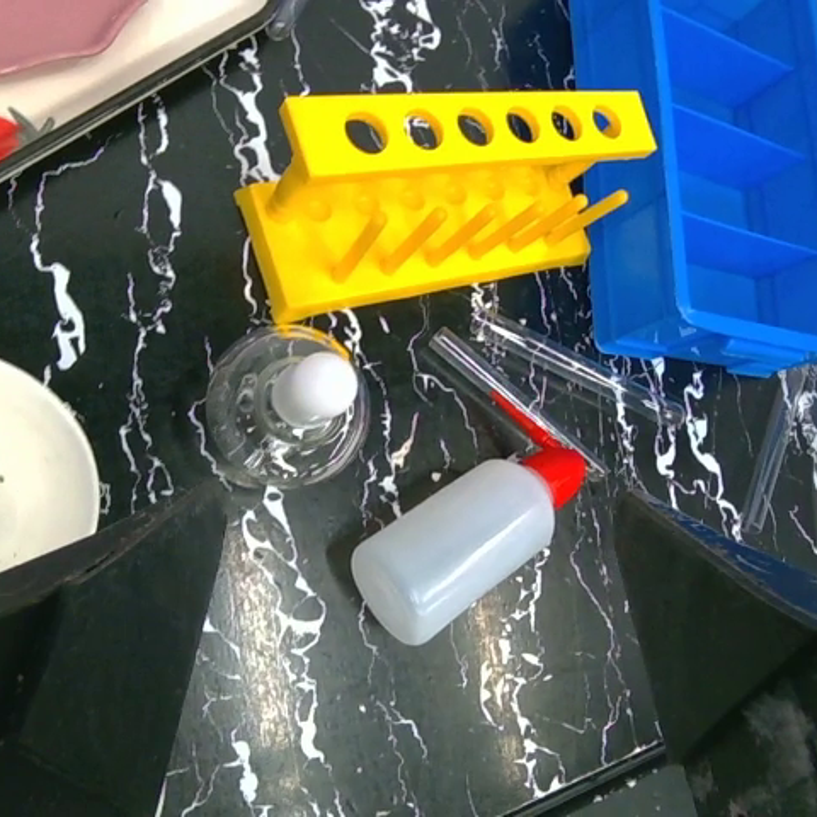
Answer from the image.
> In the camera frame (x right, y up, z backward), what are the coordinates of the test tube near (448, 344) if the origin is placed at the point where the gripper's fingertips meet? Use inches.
(0.5, 2.4, -10.1)
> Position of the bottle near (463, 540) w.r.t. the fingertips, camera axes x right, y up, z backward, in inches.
(0.8, -1.7, -7.3)
